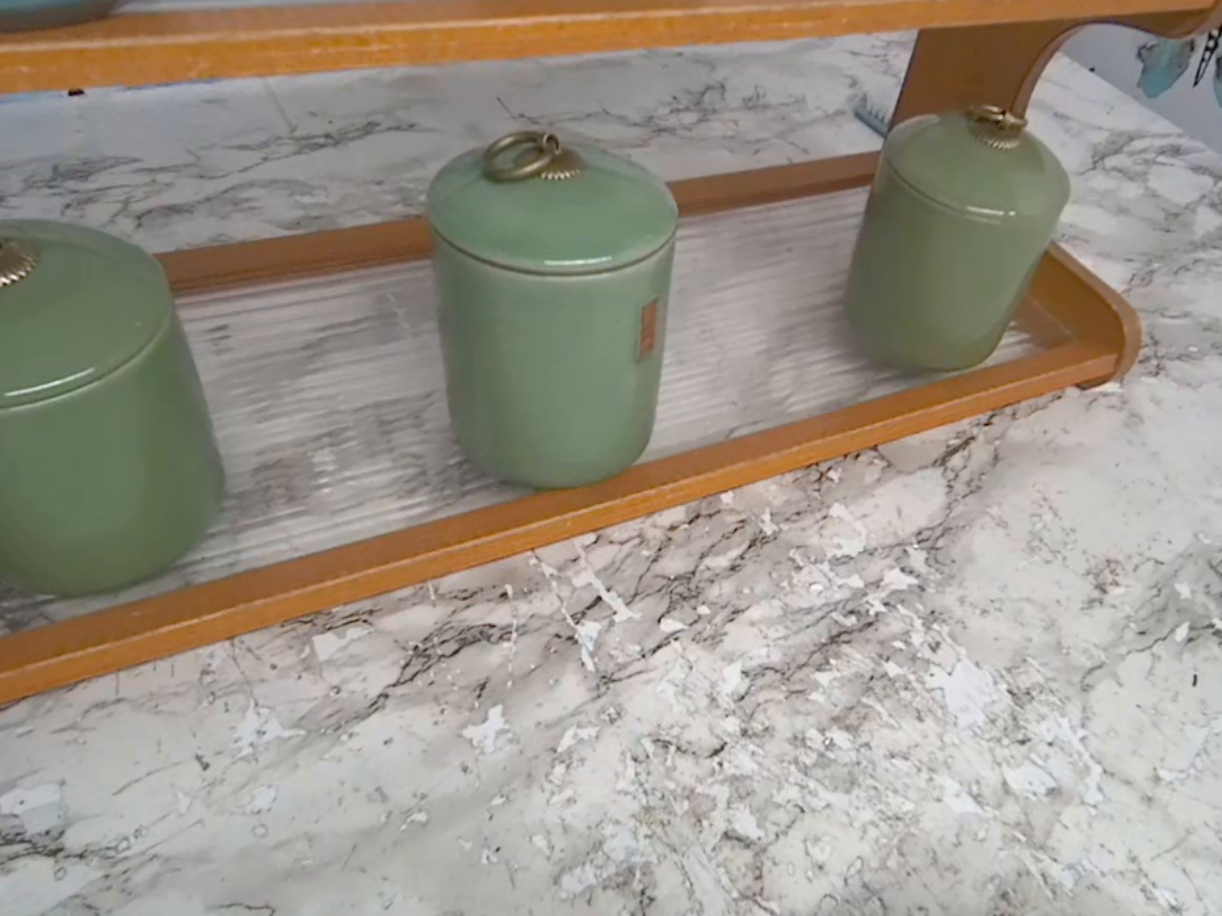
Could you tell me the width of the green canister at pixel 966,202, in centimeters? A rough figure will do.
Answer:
7
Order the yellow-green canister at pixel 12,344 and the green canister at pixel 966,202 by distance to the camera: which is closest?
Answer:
yellow-green canister
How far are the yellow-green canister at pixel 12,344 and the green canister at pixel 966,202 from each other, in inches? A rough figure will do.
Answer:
12
